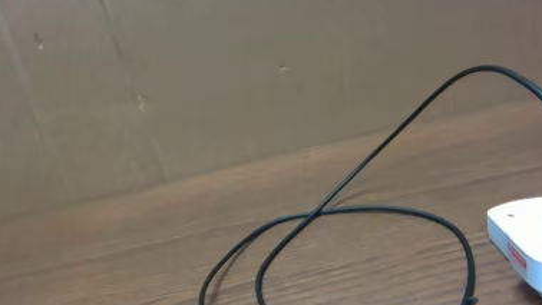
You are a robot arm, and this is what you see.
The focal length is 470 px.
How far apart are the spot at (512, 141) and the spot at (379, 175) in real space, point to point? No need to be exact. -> My estimate is 0.14 m.
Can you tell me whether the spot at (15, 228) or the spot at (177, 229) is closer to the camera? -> The spot at (177, 229).
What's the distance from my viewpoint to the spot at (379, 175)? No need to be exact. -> About 0.52 m.
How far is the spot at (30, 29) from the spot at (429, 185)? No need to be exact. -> Just about 0.50 m.
